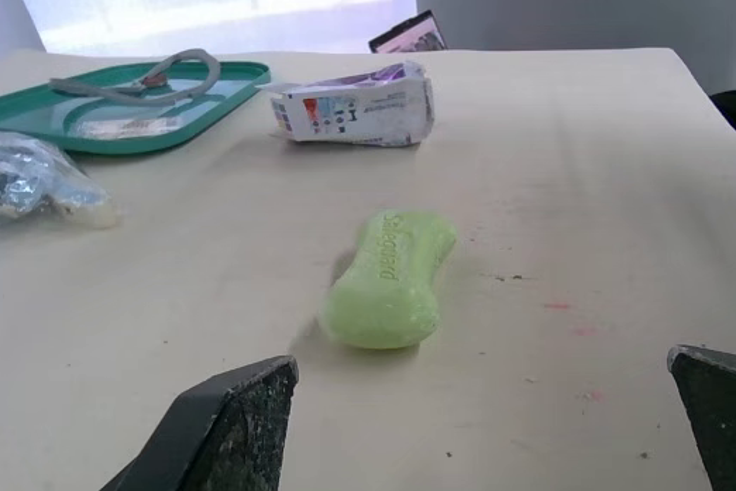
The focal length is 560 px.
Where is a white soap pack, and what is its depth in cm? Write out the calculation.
Pixel: (382, 107)
Edges: (280, 124), (432, 99)
Size in the image = √((432 − 280)² + (124 − 99)²) = 154 px
Physical size ≈ 11.2 cm
Distance = focal length × physical size / size in the image = 560 × 11.2 / 154 = 40.7 cm
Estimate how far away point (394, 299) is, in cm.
21.4
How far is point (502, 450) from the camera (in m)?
0.179
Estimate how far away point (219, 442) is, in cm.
6.9
